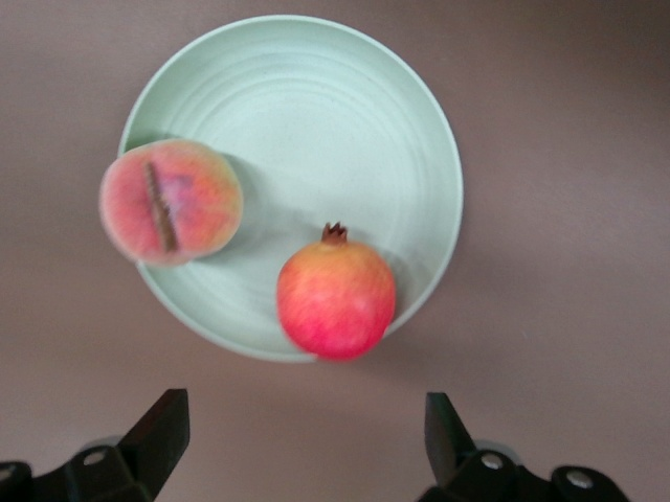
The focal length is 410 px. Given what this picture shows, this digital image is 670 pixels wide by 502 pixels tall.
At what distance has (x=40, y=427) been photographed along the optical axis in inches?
13.55

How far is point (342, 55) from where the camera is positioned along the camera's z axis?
0.26 m

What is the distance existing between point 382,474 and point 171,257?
0.872 feet

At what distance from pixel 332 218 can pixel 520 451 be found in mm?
264

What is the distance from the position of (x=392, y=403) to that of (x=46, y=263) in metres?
0.29

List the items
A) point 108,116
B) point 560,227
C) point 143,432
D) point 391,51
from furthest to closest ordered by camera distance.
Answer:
point 560,227
point 108,116
point 391,51
point 143,432

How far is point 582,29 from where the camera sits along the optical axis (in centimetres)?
26.8

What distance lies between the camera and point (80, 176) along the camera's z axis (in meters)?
0.29

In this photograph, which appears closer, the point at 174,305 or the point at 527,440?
the point at 174,305

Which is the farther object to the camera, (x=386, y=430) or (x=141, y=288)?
(x=386, y=430)

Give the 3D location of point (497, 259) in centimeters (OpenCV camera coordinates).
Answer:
(12.2, 0.6, 30.7)

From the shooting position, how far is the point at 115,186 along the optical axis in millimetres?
221

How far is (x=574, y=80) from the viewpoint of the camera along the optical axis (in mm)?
275

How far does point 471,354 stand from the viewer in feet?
1.07

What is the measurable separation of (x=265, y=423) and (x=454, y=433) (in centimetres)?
26.2

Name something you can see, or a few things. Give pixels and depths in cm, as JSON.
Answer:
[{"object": "pale mint green plate", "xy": [314, 116], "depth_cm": 27.6}, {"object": "peach", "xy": [170, 202], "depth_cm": 22.1}, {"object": "crown", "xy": [334, 235], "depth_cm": 26.0}]

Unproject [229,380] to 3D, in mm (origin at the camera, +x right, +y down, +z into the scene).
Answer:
(-89, 105, 333)

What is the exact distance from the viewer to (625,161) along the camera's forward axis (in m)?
0.29
